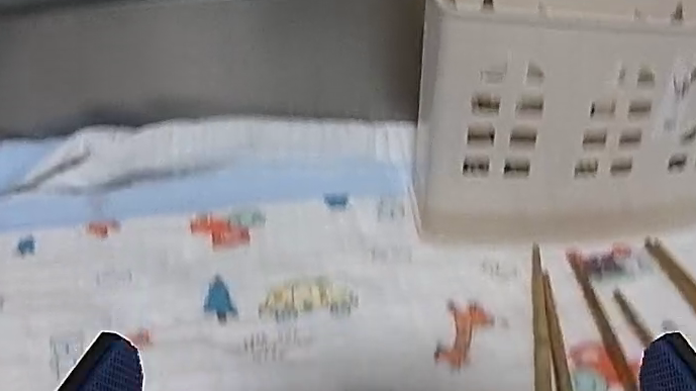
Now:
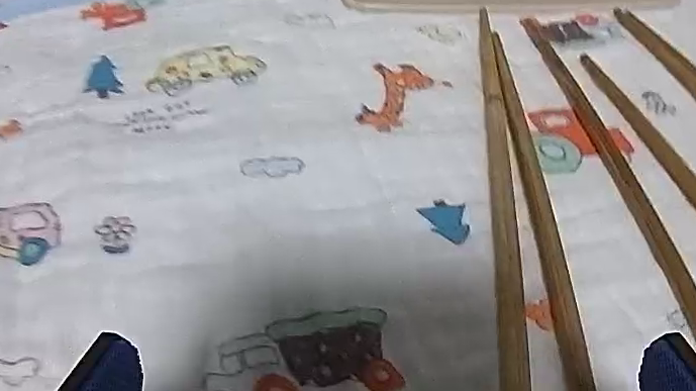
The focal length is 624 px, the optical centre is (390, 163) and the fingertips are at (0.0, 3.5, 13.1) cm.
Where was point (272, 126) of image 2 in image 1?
[366, 361]
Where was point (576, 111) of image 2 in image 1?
[606, 346]
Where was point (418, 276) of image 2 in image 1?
out of view
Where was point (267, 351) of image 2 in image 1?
out of view
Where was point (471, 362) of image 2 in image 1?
out of view
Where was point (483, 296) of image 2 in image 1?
out of view
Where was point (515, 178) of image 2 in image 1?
out of view
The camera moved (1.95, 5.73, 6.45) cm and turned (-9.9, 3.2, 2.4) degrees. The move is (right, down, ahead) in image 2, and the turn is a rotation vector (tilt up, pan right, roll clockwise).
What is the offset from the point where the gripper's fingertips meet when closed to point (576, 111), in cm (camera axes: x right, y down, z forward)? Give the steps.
Match in image 1: (606, 346)
Lens distortion: too large to triangulate
Depth by eye ≈ 24.4 cm
Right of the camera ≈ 7.5 cm
Down from the camera ≈ -2.1 cm
From the fingertips = (right, down, depth) - fingertips = (7.5, -2.1, 24.4) - (0.0, 3.5, 13.1) = (7.5, -5.6, 11.3) cm
If I closed now, would that point be between the fingertips? no
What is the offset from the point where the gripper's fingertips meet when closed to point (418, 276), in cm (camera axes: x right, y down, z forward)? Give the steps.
Match in image 1: out of view, so can't triangulate
Depth by eye ≈ 18.6 cm
Right of the camera = (x - centre x) * depth / focal length = (418 - 390) * 18.6 / 624 = 0.8 cm
Down from the camera = (y - centre y) * depth / focal length = (276 - 163) * 18.6 / 624 = 3.4 cm
From the fingertips = (right, down, depth) - fingertips = (0.8, 3.4, 18.6) - (0.0, 3.5, 13.1) = (0.8, -0.1, 5.5) cm
If I closed now, would that point be between the fingertips? no
